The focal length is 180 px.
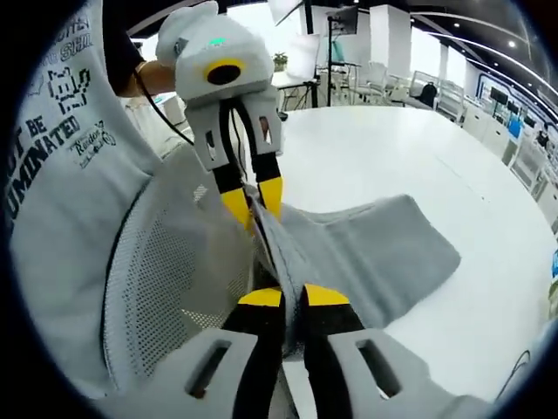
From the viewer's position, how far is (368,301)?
19.3 centimetres

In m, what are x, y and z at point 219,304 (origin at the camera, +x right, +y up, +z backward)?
(-0.088, -0.129, -0.198)

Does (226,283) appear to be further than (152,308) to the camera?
Yes

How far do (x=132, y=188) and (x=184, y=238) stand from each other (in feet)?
0.329

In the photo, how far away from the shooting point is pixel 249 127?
0.153 metres

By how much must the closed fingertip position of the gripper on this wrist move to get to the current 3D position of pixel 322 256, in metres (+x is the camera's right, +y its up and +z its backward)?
(0.030, -0.009, -0.088)

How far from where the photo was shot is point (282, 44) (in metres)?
3.224

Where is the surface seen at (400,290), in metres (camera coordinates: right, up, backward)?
(0.145, -0.112, -0.185)

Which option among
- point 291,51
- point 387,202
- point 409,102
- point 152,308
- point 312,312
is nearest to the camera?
point 312,312

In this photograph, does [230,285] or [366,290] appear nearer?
[366,290]

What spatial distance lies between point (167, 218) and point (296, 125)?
1.765ft

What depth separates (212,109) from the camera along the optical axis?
0.453 ft

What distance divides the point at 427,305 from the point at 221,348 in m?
0.282

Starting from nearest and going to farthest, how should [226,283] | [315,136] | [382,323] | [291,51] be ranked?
[382,323] < [226,283] < [315,136] < [291,51]

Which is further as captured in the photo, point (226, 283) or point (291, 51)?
point (291, 51)

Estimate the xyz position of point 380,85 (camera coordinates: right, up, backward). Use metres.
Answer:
(1.665, 2.117, -2.516)

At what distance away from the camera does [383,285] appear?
7.71 inches

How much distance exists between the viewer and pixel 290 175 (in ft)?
1.339

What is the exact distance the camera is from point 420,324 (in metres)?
0.164

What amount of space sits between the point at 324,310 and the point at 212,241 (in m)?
0.232

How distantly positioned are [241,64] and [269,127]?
2.59 inches

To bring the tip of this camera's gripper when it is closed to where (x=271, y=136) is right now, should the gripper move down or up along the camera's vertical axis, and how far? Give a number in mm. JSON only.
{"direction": "up", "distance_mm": 113}

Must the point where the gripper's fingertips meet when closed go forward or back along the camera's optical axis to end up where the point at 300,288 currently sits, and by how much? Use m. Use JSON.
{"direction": "back", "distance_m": 0.020}

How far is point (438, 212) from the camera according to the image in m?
0.292

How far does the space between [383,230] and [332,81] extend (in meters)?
2.438

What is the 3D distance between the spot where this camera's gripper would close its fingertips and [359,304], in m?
0.124

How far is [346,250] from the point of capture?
22.4cm
